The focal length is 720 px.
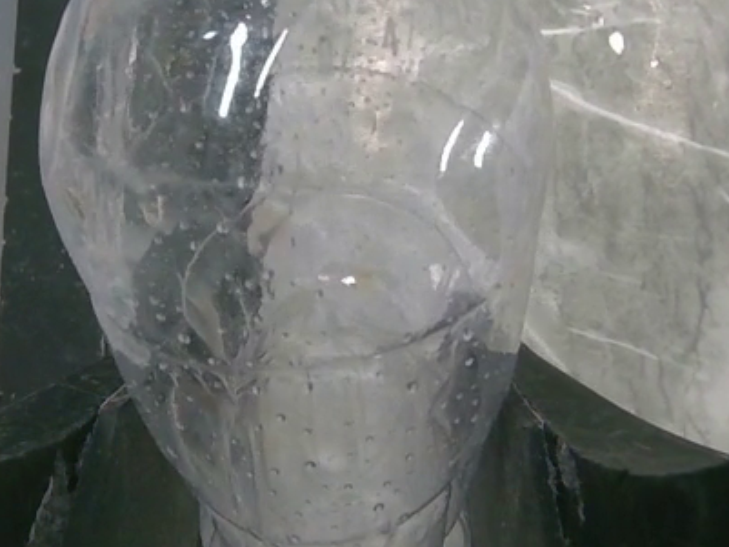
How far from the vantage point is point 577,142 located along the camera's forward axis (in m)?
0.258

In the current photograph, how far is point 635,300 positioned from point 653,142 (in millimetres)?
57

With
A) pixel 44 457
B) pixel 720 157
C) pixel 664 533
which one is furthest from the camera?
pixel 720 157

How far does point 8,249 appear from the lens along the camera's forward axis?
0.305 meters

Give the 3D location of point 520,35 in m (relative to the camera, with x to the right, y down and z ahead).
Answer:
(0.058, -0.089, 0.261)

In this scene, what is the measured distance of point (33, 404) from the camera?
0.090 metres

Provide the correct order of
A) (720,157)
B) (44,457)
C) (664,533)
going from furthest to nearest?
1. (720,157)
2. (44,457)
3. (664,533)

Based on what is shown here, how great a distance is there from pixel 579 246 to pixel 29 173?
228 millimetres

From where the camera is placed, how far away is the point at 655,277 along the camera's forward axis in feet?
0.829

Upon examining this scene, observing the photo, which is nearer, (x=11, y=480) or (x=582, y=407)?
(x=11, y=480)

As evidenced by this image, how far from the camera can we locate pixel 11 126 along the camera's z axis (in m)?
0.306

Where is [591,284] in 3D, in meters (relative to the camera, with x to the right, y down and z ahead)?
(0.081, 0.004, 0.257)

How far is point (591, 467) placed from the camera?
63 mm

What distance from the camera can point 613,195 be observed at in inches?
10.07

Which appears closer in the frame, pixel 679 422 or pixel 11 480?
pixel 11 480

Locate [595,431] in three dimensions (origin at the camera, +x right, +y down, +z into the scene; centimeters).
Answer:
(2.5, 1.7, 7.9)

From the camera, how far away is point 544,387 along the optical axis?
0.316ft

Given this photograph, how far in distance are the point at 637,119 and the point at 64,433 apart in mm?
230

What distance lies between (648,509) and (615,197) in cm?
22.6

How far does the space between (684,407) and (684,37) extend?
0.430 feet

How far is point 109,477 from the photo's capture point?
81 mm

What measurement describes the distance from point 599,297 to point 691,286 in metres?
0.031
